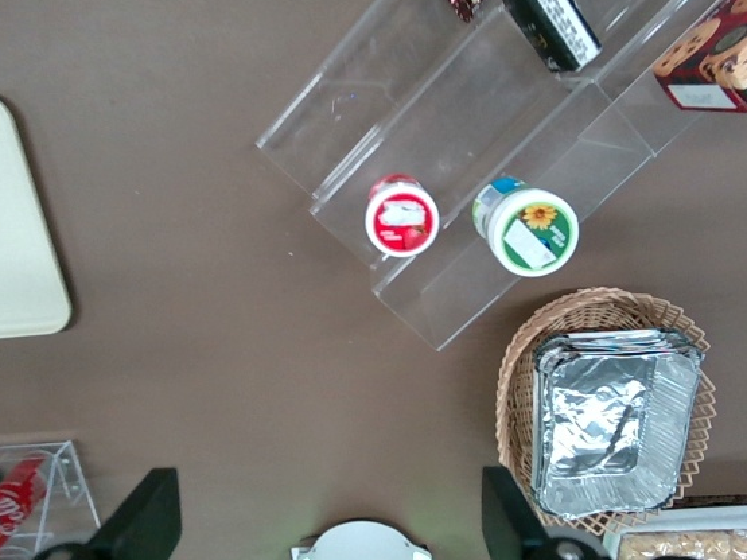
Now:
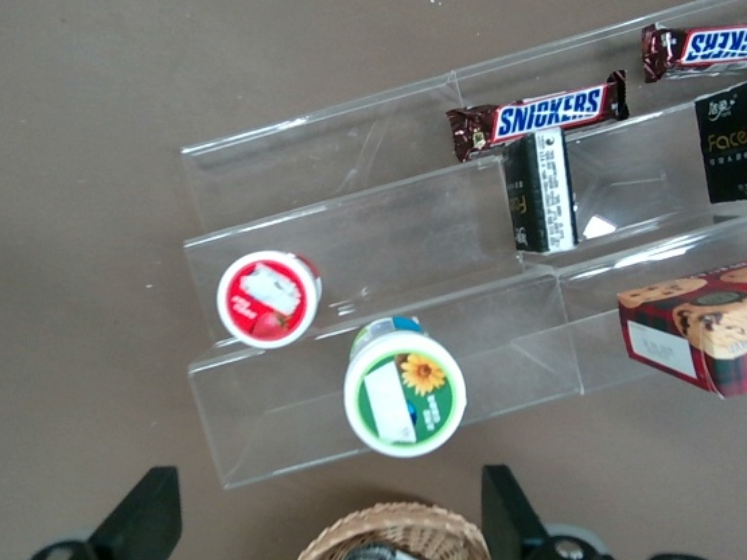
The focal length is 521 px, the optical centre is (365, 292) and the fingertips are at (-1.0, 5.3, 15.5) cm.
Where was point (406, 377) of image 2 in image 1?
[530, 223]
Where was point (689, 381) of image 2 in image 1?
[732, 111]
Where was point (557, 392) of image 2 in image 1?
[636, 165]
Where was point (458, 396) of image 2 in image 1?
[569, 216]
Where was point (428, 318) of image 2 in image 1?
[515, 168]
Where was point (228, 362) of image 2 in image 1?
[398, 274]
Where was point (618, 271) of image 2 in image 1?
[644, 44]
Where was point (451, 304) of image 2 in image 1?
[526, 149]
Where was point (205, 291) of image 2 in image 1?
[344, 237]
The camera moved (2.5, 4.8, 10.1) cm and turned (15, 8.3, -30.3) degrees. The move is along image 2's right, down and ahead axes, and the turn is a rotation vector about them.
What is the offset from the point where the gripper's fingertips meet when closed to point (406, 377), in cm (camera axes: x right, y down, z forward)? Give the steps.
Match in image 1: (530, 223)
Lens distortion: small
With the camera's turn undone = (530, 223) rotated by (-15, -8.3, 30.3) degrees = (432, 426)
Disparity in y = 426 - 377 = 49 px
Pixels from centre = 426 - 292 = 134 px
Depth = (focal length · move down - pixels from centre · move ahead) / disparity = (521 · 4.8 - 134 · 10.1) / 49 = (2500.8 - 1353.4) / 49 = 1147.4 / 49 = 23.4 cm
Right of the camera = (x - centre x) · depth / focal length = (406 - 365) · 23.4 / 521 = 1.8 cm
Down from the camera = (y - centre y) · depth / focal length = (377 - 292) · 23.4 / 521 = 3.8 cm
Offset = (right, down, depth) - fingertips = (1.8, 3.8, 23.4) - (-1.0, 5.3, 15.5) = (2.8, -1.5, 7.9) cm
Between the fingers? no
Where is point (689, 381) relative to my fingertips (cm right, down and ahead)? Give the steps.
Match in image 1: (732, 111)
Lens distortion: small
With the camera's turn undone = (732, 111) rotated by (-15, -8.3, 30.3) degrees = (632, 426)
Disparity in x = 632 - 689 = -57 px
Pixels from centre = 632 - 365 = 267 px
Depth = (focal length · move right - pixels from centre · move ahead) / disparity = (521 · 2.5 - 267 · 10.1) / (-57) = (1302.5 - 2696.7) / (-57) = -1394.2 / (-57) = 24.5 cm
Right of the camera ≈ 15.4 cm
Down from the camera ≈ 4.2 cm
Offset = (right, down, depth) - fingertips = (15.4, 4.2, 24.5) - (-1.0, 5.3, 15.5) = (16.4, -1.1, 9.0) cm
Between the fingers? no
